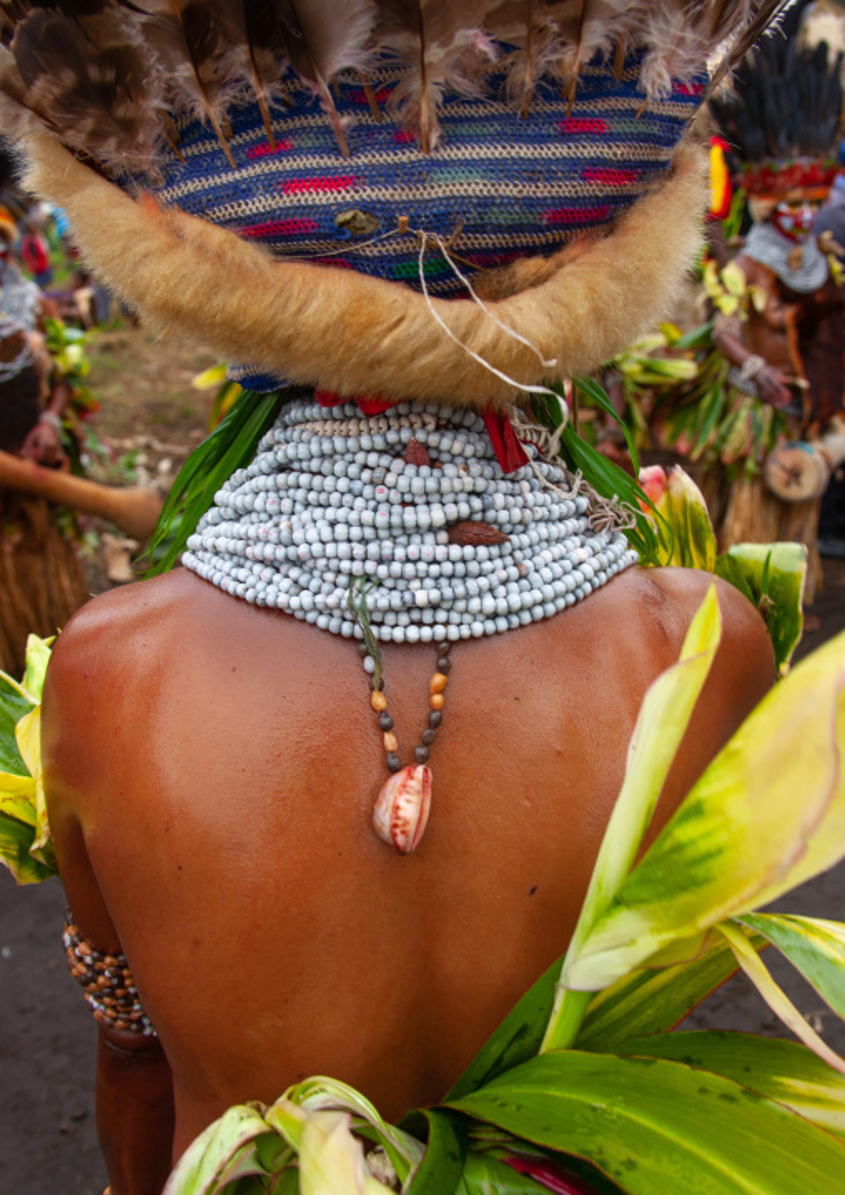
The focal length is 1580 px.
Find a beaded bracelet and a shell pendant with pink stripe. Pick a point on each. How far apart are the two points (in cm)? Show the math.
Beaded bracelet: at (105, 983), depth ≈ 91.1 cm
Shell pendant with pink stripe: at (405, 808), depth ≈ 73.0 cm
Offset across the image ≈ 21.5 cm
Depth offset = 91.1 - 73.0 = 18.1 cm
Straight-line distance = √(offset across the image² + depth offset²) = √(21.5² + 18.1²) = 28.1 cm
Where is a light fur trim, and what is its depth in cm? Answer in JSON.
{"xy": [380, 309], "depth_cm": 75.1}
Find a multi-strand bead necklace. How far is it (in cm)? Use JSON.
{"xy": [403, 547], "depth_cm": 77.6}
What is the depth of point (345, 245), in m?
0.761
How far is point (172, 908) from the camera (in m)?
0.764
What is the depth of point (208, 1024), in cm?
76.8
